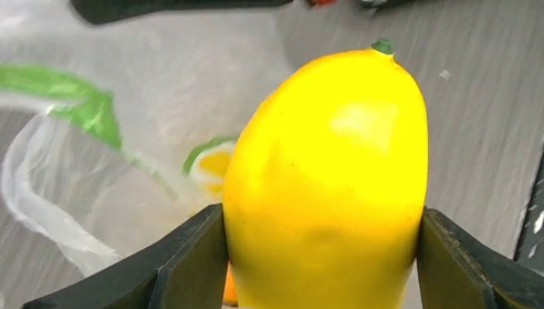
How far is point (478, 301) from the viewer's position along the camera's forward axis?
3.18 inches

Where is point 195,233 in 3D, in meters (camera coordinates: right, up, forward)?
(-0.018, -0.019, 0.118)

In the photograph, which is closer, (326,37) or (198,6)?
(198,6)

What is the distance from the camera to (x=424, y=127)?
0.124m

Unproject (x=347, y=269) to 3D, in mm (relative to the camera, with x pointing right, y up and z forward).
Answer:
(21, -31, 128)

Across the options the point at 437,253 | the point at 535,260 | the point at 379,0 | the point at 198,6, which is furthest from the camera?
the point at 379,0

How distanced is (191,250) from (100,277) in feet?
0.072

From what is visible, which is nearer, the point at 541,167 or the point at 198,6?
the point at 198,6

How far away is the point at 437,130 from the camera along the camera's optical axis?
1.297 ft

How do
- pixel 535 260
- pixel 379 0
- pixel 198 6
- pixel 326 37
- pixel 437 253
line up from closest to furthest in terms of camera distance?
pixel 437 253 < pixel 198 6 < pixel 535 260 < pixel 379 0 < pixel 326 37

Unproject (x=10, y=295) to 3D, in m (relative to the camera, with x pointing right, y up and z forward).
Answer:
(-0.213, -0.116, 0.419)

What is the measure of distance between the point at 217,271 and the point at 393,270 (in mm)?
49

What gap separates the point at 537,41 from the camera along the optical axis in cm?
40.1

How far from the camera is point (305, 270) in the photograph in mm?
129

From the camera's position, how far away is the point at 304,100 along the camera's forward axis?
121mm

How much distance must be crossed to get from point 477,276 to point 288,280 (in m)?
0.060

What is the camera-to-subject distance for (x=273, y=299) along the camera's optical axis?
0.455 feet

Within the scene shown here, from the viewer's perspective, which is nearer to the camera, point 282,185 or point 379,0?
point 282,185

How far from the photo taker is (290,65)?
0.433m

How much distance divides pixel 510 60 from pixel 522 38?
2.5 cm

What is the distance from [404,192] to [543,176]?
310 mm

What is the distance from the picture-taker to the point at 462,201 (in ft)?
1.232

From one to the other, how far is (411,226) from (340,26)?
33.9 cm
